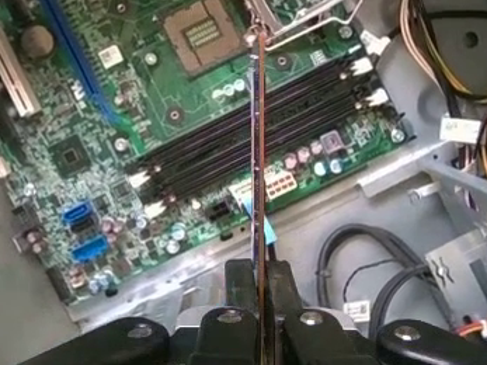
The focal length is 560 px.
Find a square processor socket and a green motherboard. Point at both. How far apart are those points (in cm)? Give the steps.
Square processor socket: pixel (201, 30), depth ≈ 34.6 cm
Green motherboard: pixel (86, 27), depth ≈ 35.0 cm
Gap in the image plane ≈ 7.3 cm
Depth gap = 35.0 − 34.6 = 0.4 cm
Total distance = √(gap in the image plane² + depth gap²) = √(7.3² + 0.4²) = 7.3 cm
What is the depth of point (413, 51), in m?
0.346
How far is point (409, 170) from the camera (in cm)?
35.2
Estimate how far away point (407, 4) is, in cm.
33.4
